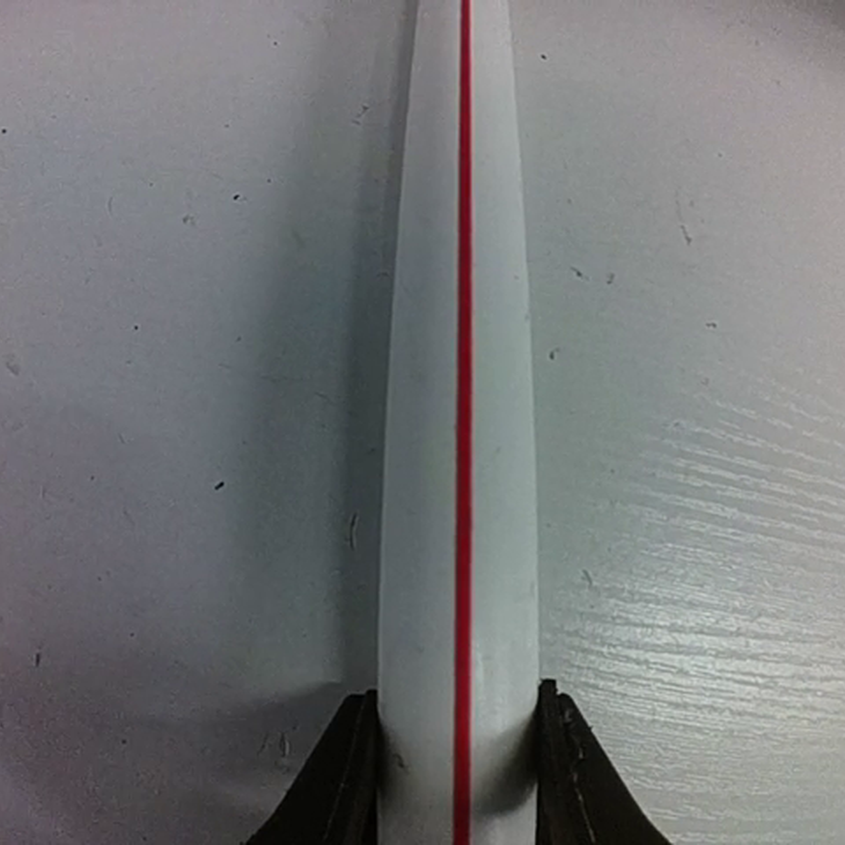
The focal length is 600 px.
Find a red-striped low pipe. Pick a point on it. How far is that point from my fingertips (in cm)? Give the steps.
Where the fingertips would meet: at (465, 714), depth: about 9.4 cm
Red-striped low pipe: at (456, 682), depth: about 8.8 cm
Forward = object depth - fingertip depth = 8.8 - 9.4 = -0.6 cm
Right of the fingertips: about -0.1 cm
Down from the fingertips: about -0.9 cm
Total distance = sqrt(forward^2 + right^2 + down^2) = sqrt((-0.6)^2 + (-0.1)^2 + (-0.9)^2) = 1.1 cm
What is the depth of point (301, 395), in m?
0.11
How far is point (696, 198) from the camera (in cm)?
13.8
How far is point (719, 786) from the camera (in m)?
0.09
